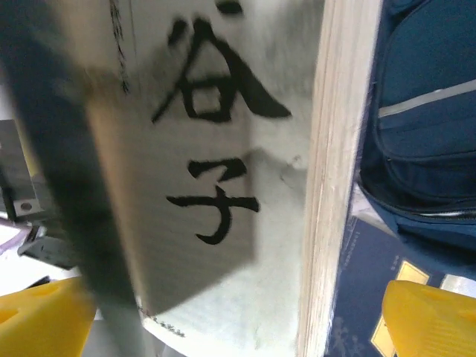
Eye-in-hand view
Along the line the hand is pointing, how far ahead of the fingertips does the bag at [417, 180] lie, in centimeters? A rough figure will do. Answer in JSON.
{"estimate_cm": 16}
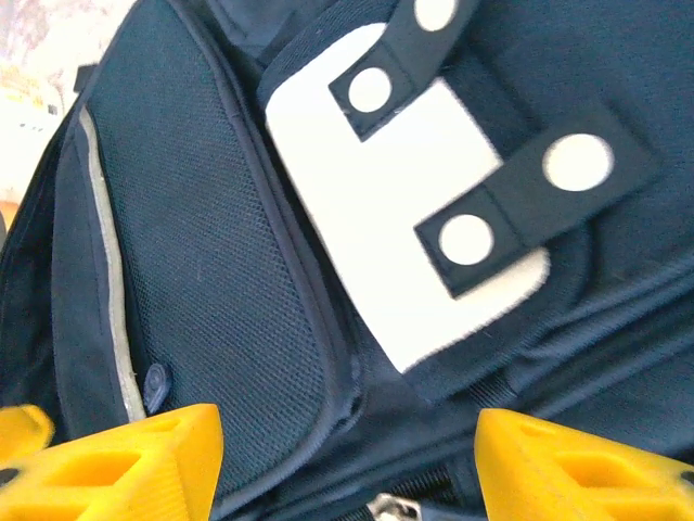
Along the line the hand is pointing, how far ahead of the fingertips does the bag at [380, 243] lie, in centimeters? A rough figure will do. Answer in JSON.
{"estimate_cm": 5}
